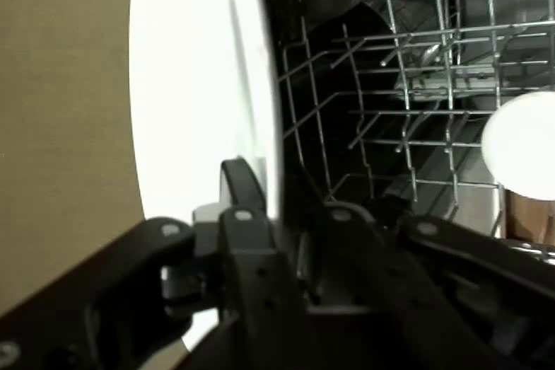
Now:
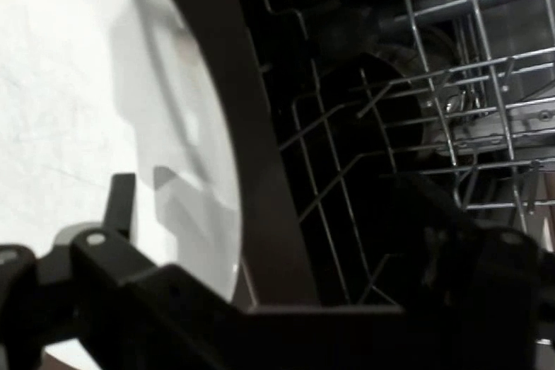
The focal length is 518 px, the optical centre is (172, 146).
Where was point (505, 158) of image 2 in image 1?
[446, 107]
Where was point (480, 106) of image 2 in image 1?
[437, 63]
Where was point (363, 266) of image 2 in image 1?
[324, 181]
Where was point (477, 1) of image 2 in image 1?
out of view
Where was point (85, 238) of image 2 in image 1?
on the gripper
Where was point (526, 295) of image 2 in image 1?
on the gripper
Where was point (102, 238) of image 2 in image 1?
on the gripper
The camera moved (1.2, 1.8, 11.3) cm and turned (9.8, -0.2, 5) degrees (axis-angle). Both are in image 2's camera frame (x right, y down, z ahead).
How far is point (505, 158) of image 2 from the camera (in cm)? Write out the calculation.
In image 1: (446, 107)
Lens distortion: small
Without the rotation = (446, 107) rotated by (-9.8, 0.2, -5) degrees = (447, 172)
Parallax in x = 447 - 505 = -58 px
Pixels from centre = 447 - 172 = 275 px
Depth = (focal length * move right - pixels from centre * move ahead) / parallax = (518 * 1.2 - 275 * 11.3) / (-58) = (621.6 - 3107.5) / (-58) = -2485.9 / (-58) = 42.9 cm
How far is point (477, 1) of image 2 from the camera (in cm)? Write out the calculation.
In image 1: out of view, so can't triangulate
Estimated depth ≈ 36.9 cm
